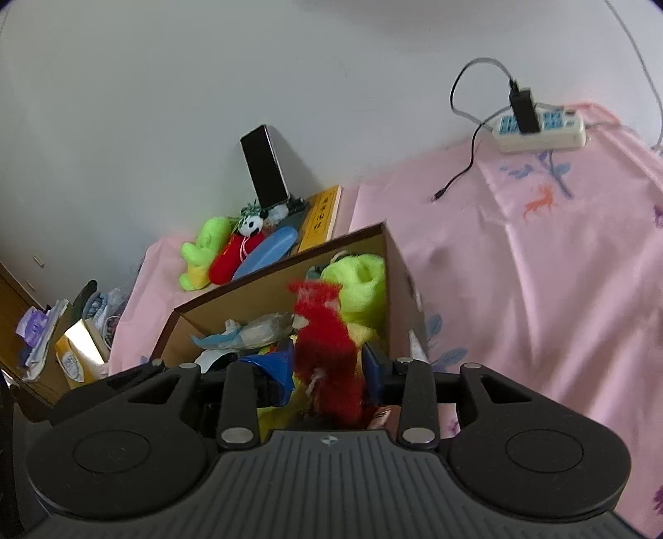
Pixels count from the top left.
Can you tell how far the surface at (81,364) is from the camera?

0.620 m, roughly.

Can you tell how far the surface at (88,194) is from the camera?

0.729 m, roughly.

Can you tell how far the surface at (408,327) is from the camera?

0.224 m, roughly.

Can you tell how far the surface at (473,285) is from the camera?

0.302 m, roughly.

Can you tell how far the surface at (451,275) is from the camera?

0.329 m, roughly.

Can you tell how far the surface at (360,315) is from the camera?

0.221 m, roughly.

